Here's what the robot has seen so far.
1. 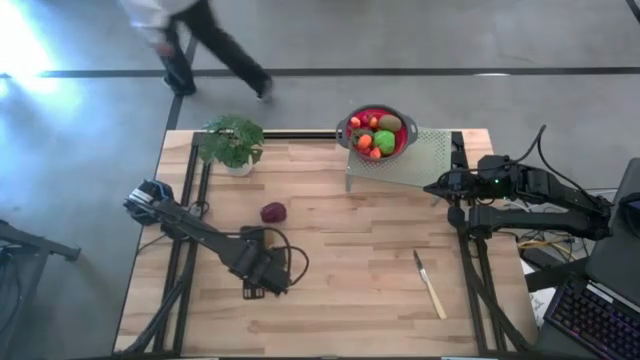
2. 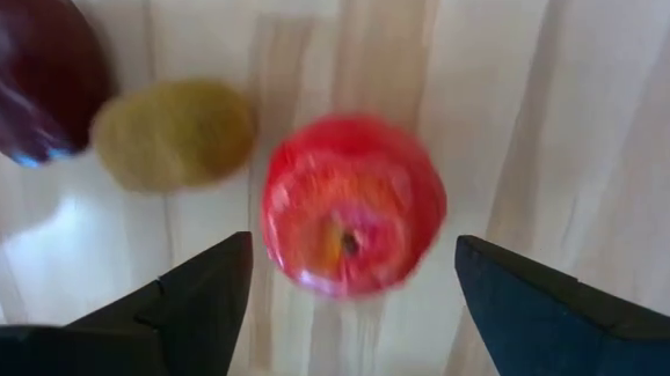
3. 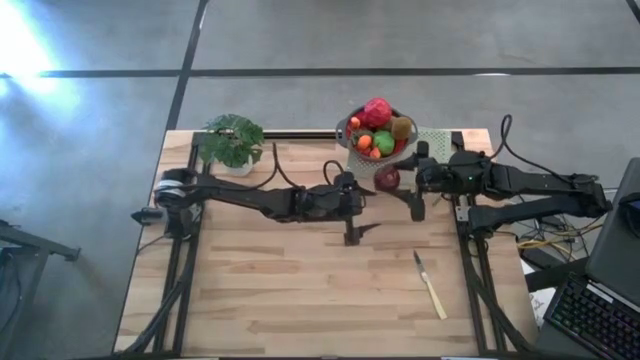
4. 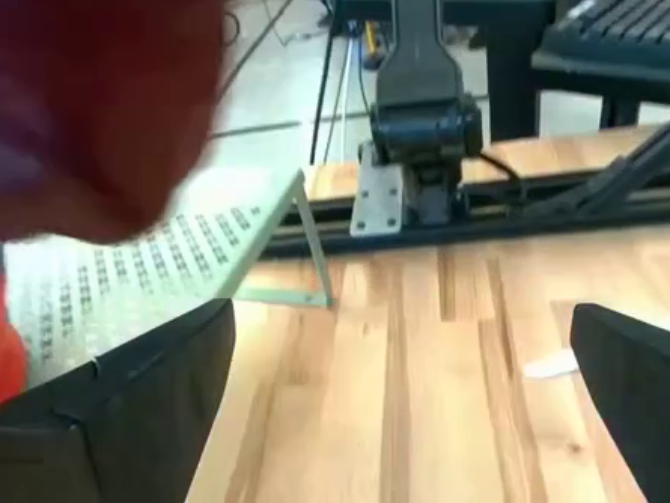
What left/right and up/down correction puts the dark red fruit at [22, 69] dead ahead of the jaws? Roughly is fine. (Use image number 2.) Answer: 14 cm left, 5 cm up.
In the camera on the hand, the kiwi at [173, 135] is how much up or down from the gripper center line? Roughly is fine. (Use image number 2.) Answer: 2 cm up.
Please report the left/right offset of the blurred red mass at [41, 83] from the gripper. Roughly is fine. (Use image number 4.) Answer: 6 cm left.
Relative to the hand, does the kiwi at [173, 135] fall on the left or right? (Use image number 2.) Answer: Left.
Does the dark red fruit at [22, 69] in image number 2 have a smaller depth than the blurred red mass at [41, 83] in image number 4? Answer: No.
